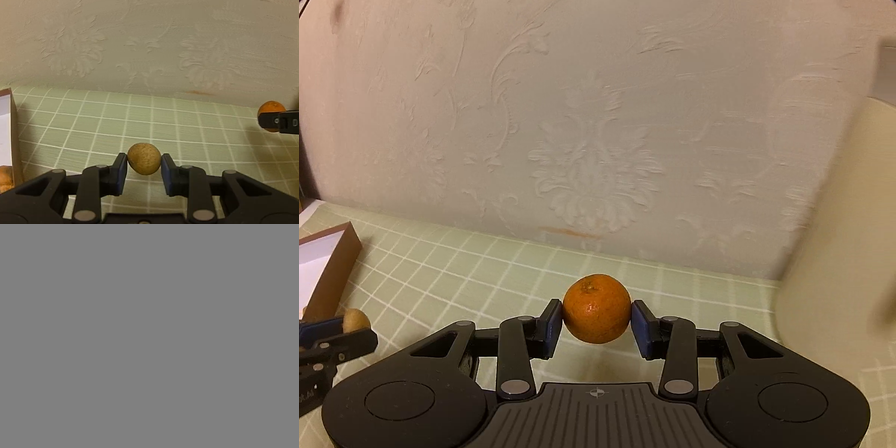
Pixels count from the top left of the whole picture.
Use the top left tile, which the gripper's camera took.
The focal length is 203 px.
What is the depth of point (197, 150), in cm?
26.2
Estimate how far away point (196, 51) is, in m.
0.336
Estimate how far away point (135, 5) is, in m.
0.294
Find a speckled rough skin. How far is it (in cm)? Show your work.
Location: (143, 158)
Edge pixels: (144, 142), (144, 175)
Size in pixels = 175 − 142 = 33 px
Physical size ≈ 2.5 cm
Distance = focal length × physical size ÷ size in pixels = 203 × 2.5 ÷ 33 = 15.4 cm
